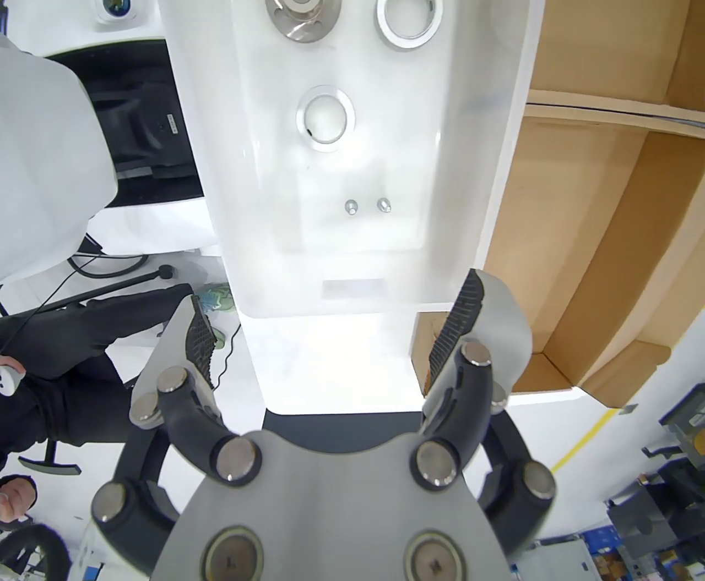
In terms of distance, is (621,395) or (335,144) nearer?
(335,144)

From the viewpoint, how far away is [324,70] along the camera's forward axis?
20.9 centimetres

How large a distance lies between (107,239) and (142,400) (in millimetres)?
755

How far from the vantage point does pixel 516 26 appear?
0.132m

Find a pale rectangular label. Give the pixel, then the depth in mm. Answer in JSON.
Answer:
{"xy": [352, 288], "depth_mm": 251}

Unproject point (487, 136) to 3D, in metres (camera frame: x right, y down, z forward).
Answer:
(0.100, -0.098, 0.173)

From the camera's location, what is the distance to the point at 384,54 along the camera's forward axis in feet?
0.666

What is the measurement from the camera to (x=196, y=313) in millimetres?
106

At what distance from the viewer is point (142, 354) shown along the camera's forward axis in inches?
51.29

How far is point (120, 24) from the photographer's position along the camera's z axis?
1.344 ft

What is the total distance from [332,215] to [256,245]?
91mm

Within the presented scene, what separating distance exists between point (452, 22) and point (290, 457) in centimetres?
29.0

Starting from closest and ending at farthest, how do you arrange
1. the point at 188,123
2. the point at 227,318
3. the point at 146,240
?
the point at 188,123 → the point at 146,240 → the point at 227,318

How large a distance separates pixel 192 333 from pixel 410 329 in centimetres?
30.8

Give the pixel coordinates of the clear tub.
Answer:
(265, 165)

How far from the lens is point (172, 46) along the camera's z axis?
12.9cm

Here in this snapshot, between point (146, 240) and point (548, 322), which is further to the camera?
point (146, 240)

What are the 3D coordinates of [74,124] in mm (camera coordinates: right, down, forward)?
(-252, -150, 235)

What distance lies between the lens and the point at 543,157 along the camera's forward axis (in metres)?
0.244
